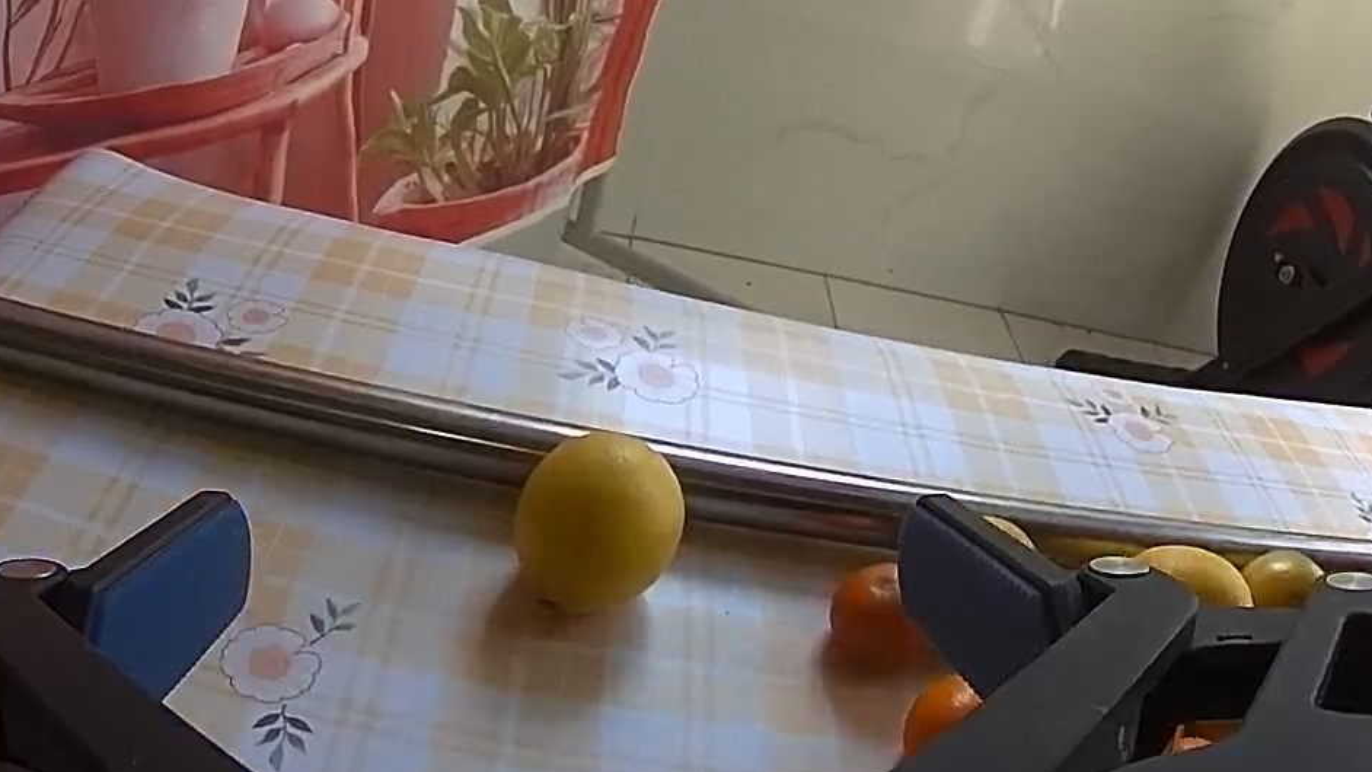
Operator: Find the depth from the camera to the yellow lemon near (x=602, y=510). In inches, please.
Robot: 13.5 in
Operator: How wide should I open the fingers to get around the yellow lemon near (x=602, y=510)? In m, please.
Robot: 0.055 m
